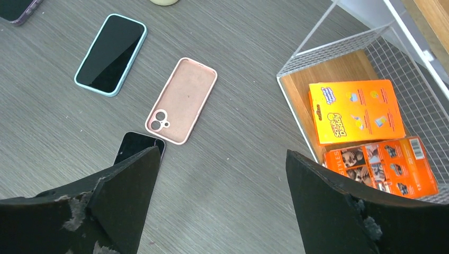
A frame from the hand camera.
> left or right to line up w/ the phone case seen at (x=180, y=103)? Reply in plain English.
Going by the photo, left.
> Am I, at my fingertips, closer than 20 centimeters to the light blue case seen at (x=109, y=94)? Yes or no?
no
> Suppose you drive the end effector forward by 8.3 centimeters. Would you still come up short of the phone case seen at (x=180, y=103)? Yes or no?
yes
